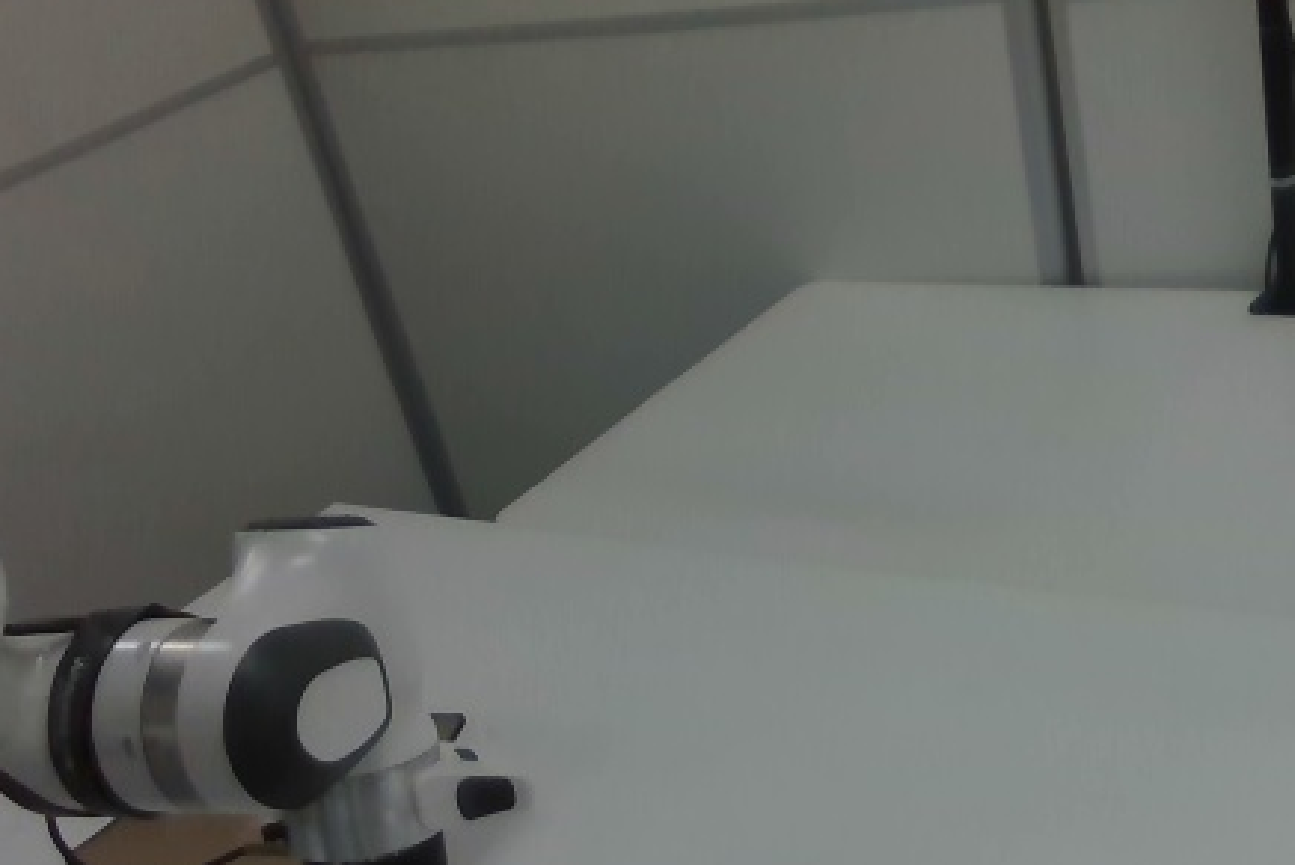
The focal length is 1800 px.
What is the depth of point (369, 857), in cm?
96.8
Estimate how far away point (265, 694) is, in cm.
84.0
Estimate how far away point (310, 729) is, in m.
0.858
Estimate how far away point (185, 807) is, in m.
0.867
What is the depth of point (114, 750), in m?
0.848
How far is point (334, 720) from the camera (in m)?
0.873
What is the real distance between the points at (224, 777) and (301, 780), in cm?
3.6
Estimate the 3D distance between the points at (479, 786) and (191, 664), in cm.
18.5
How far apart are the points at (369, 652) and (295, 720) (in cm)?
6.6
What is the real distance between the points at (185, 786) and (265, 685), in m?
0.063
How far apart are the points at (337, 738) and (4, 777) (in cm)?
15.9
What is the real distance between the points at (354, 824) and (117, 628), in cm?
15.5
